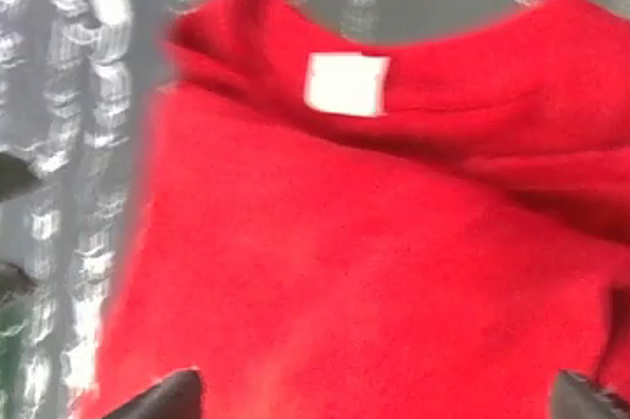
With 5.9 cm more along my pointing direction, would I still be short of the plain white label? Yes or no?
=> yes
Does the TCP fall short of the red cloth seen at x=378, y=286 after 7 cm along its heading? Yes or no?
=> no
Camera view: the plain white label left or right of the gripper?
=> left
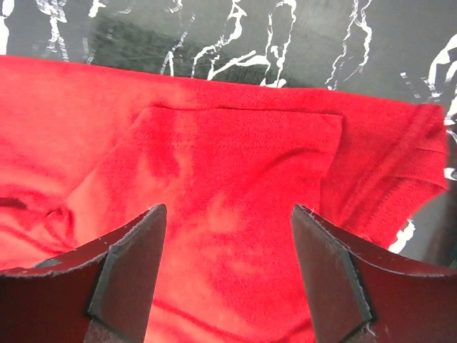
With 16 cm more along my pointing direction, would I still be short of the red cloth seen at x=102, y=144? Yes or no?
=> no
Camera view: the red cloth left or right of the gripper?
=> left
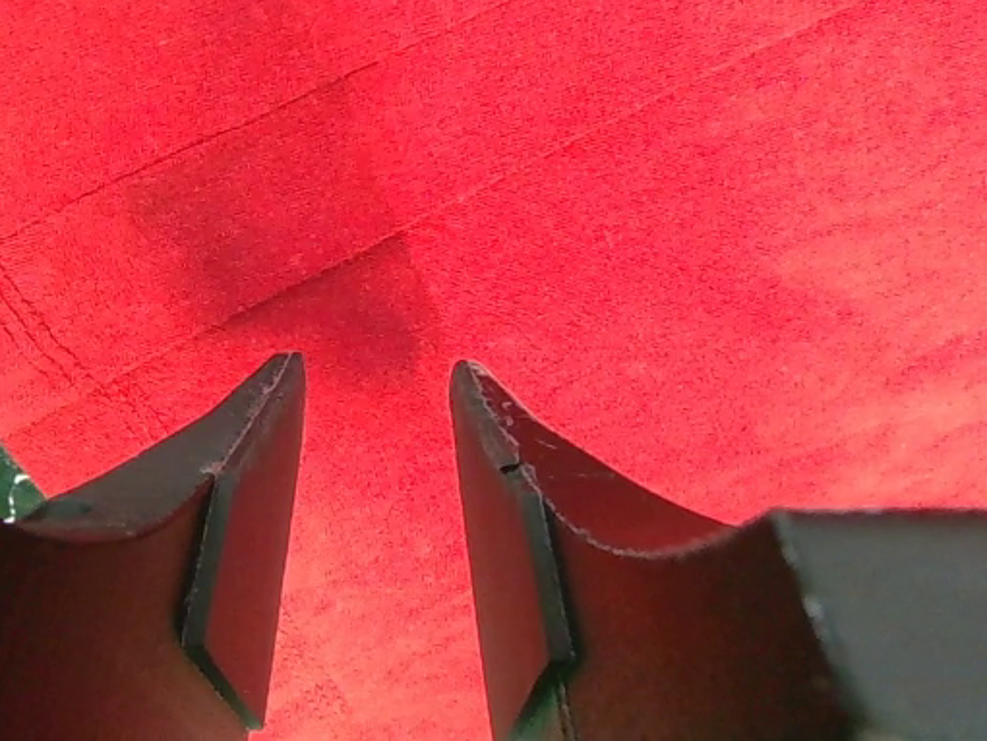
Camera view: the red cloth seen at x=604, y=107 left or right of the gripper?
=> right
